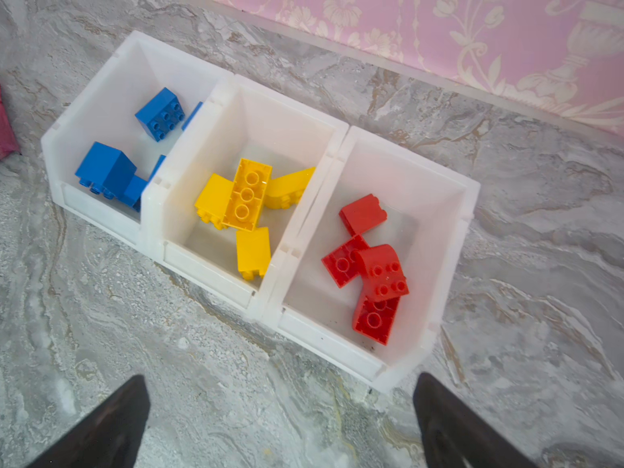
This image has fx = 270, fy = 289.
Q: What up/down adjustment of the end effector, in its own frame, centers it on the blue brick near (x=160, y=116)? I need it in metres.
A: up by 0.065
Q: Along the approach axis, how far is the yellow brick near (x=254, y=252) ahead of the jaws? I need it in metres. Digits only.
A: 0.163
Q: Distance of the blue brick near (x=160, y=116) from the lens? I need it in metres. Digits only.
A: 0.309
